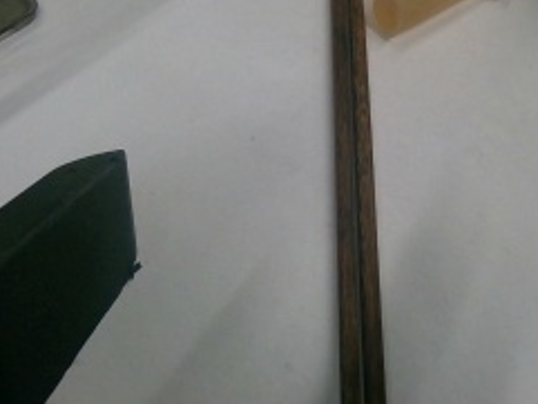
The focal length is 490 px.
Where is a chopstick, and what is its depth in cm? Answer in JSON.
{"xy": [358, 251], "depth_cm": 14.1}
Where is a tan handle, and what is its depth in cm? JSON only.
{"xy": [407, 3], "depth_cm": 19.7}
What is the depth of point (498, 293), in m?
0.140
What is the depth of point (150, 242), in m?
0.135
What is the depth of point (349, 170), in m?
0.158
